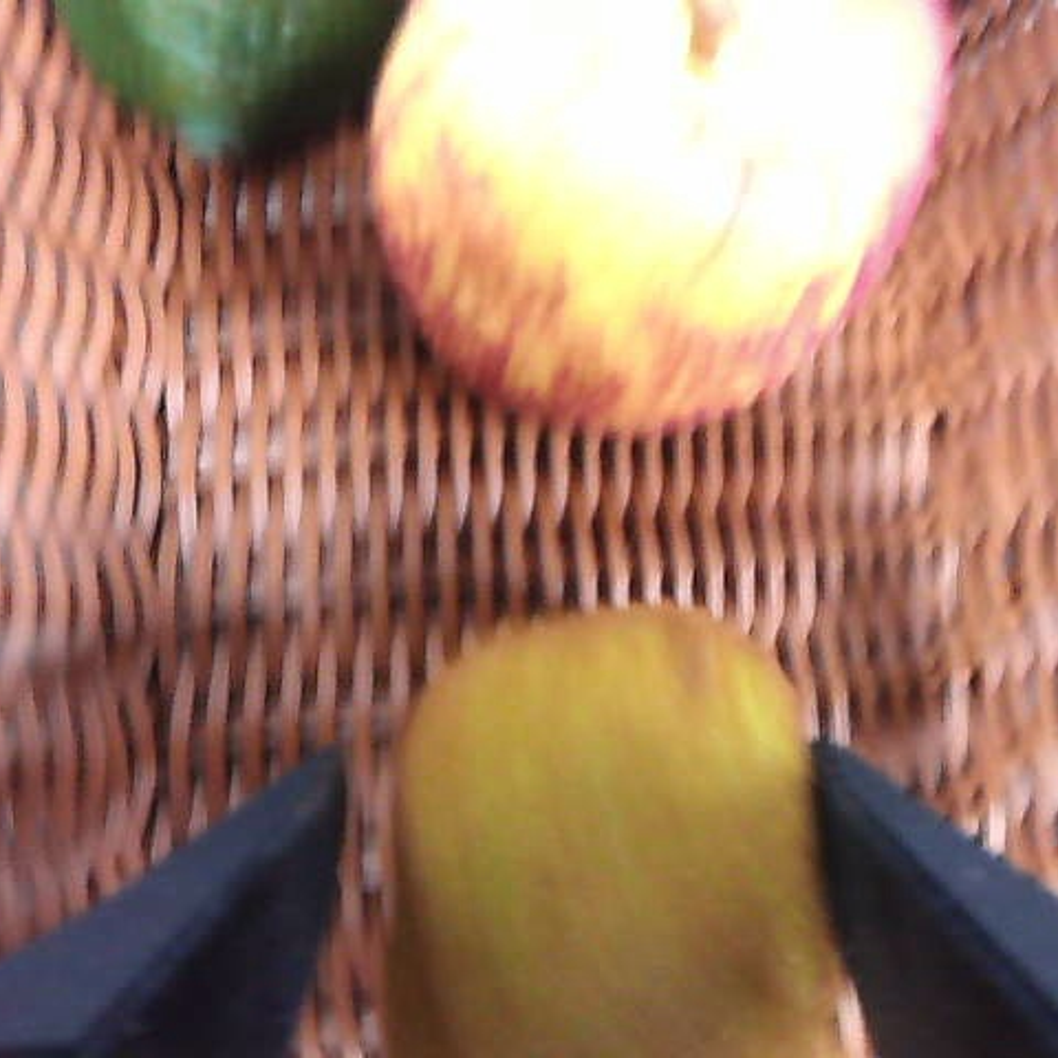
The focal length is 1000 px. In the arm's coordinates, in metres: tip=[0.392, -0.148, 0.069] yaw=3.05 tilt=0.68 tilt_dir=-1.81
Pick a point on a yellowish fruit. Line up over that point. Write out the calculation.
Yellowish fruit: pixel (609, 849)
Spot straight below the gripper: (589, 770)
Error right in the image ≈ 0.000 m
Error up in the image ≈ -0.009 m
Image right, in the arm's axes = (cos(yaw), sin(yaw)) = (cos(3.05), sin(3.05)) = (-0.996, 0.091)
Image up, in the arm's axes = (-sin(yaw), cos(yaw)) = (-0.091, -0.996)
Move = error right * image right + error up * image up = 0.000 * (-0.996, 0.091) + (-0.009) * (-0.091, -0.996) = (0.001, 0.009) m
Goal = tip + move = (0.392, -0.148) + (0.001, 0.009) = (0.393, -0.139) m
Distance to move = sqrt(0.001^2 + 0.009^2) = 0.009 m
Lined up already (within 0.02 m)? 0.009 < 0.02, so yes
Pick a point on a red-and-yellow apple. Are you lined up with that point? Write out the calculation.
Red-and-yellow apple: pixel (655, 199)
Spot straight below the gripper: (589, 770)
Error right in the image ≈ 0.002 m
Error up in the image ≈ 0.056 m
Image right, in the arm's axes = (cos(yaw), sin(yaw)) = (cos(3.05), sin(3.05)) = (-0.996, 0.091)
Image up, in the arm's axes = (-sin(yaw), cos(yaw)) = (-0.091, -0.996)
Move = error right * image right + error up * image up = 0.002 * (-0.996, 0.091) + 0.056 * (-0.091, -0.996) = (-0.007, -0.056) m
Goal = tip + move = (0.392, -0.148) + (-0.007, -0.056) = (0.385, -0.204) m
Distance to move = sqrt((-0.007)^2 + (-0.056)^2) = 0.056 m
Lined up (within 0.02 m)? 0.056 >= 0.02, so no
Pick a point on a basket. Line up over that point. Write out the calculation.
Basket: pixel (126, 571)
Spot straight below the gripper: (589, 770)
Error right in the image ≈ -0.065 m
Error up in the image ≈ 0.030 m
Image right, in the arm's axes = (cos(yaw), sin(yaw)) = (cos(3.05), sin(3.05)) = (-0.996, 0.091)
Image up, in the arm's axes = (-sin(yaw), cos(yaw)) = (-0.091, -0.996)
Move = error right * image right + error up * image up = -0.065 * (-0.996, 0.091) + 0.030 * (-0.091, -0.996) = (0.062, -0.036) m
Goal = tip + move = (0.392, -0.148) + (0.062, -0.036) = (0.454, -0.184) m
Distance to move = sqrt(0.062^2 + (-0.036)^2) = 0.072 m
Lined up already (within 0.02 m)? 0.072 >= 0.02, so no
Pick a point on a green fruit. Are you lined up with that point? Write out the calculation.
Green fruit: pixel (221, 67)
Spot straight below the gripper: (589, 770)
Error right in the image ≈ -0.052 m
Error up in the image ≈ 0.092 m
Image right, in the arm's axes = (cos(yaw), sin(yaw)) = (cos(3.05), sin(3.05)) = (-0.996, 0.091)
Image up, in the arm's axes = (-sin(yaw), cos(yaw)) = (-0.091, -0.996)
Move = error right * image right + error up * image up = -0.052 * (-0.996, 0.091) + 0.092 * (-0.091, -0.996) = (0.043, -0.096) m
Goal = tip + move = (0.392, -0.148) + (0.043, -0.096) = (0.435, -0.244) m
Distance to move = sqrt(0.043^2 + (-0.096)^2) = 0.105 m
Lined up (within 0.02 m)? 0.105 >= 0.02, so no
